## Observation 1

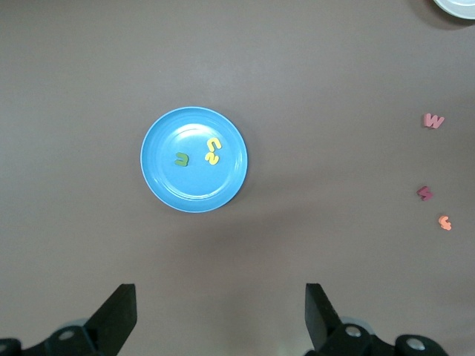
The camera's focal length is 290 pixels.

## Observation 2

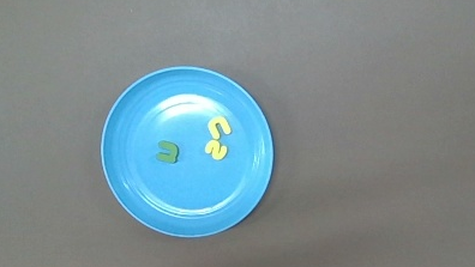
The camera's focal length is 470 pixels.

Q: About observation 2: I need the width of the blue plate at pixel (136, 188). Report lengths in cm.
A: 19.8 cm
